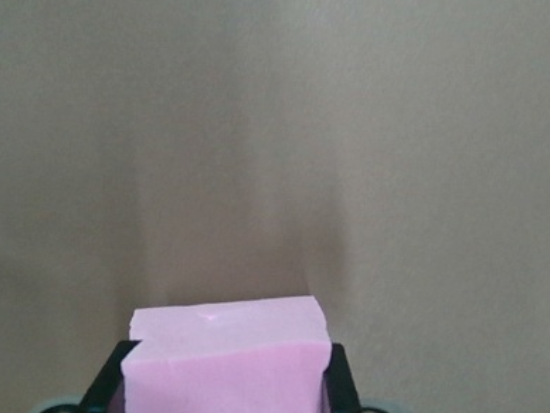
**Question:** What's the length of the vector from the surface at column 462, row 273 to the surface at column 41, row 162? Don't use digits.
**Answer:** Six inches

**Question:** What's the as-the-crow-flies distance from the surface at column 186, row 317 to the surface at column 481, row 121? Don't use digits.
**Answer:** Five inches

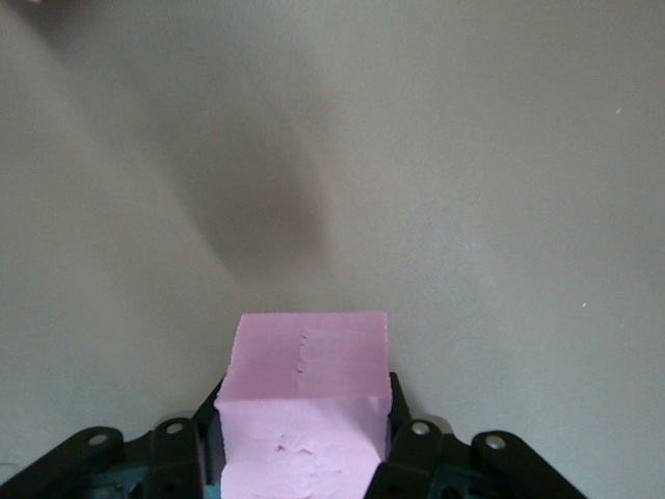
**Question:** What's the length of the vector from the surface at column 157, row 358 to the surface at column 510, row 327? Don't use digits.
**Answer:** Ten inches

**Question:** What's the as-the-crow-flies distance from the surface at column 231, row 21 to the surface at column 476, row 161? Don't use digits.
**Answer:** Six inches

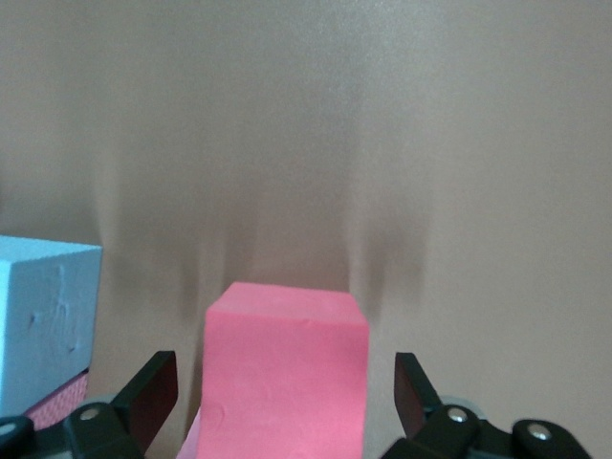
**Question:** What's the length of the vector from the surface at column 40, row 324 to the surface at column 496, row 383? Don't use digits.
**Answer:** Eight inches

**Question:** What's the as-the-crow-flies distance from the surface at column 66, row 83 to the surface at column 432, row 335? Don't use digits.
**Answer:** Nine inches

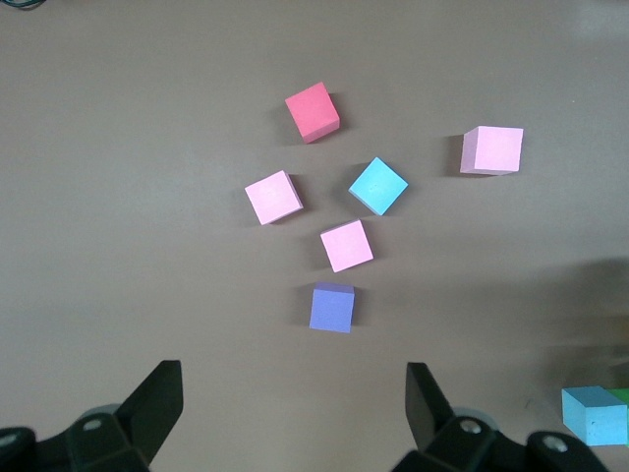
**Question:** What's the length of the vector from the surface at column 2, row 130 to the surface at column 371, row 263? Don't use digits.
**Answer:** Twenty-six inches

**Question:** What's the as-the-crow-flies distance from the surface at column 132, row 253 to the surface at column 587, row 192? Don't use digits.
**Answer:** Twenty-nine inches

